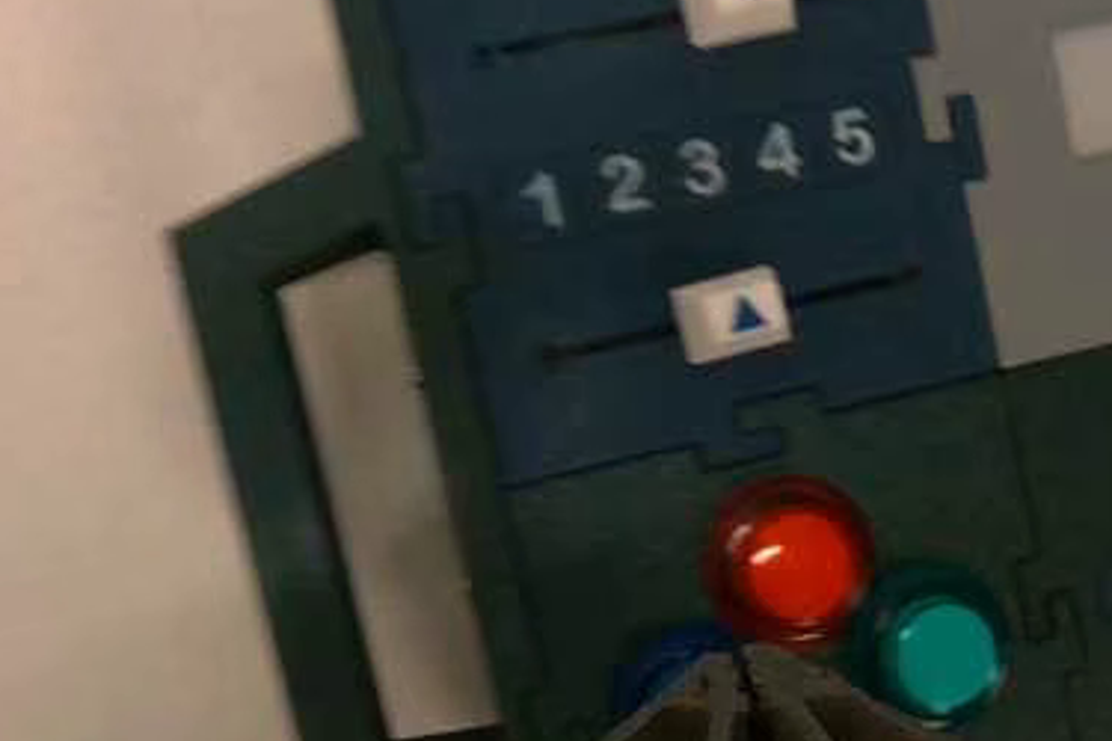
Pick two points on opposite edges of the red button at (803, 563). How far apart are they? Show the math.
Physical span: about 3.1 cm
Opposite edges: (709, 545), (872, 576)
Span in the image = sqrt((872 - 709)^2 + (576 - 545)^2) = 166 px
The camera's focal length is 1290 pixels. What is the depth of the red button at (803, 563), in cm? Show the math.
Depth = focal length * physical span / span in the image = 1290 * 3.1 / 166 = 24.1 cm
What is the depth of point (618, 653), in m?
0.24
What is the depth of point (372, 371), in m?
0.30
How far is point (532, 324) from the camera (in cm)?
23.8
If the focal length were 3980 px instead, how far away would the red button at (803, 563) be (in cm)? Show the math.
Depth = focal length * physical span / span in the image = 3980 * 3.1 / 166 = 74.3 cm
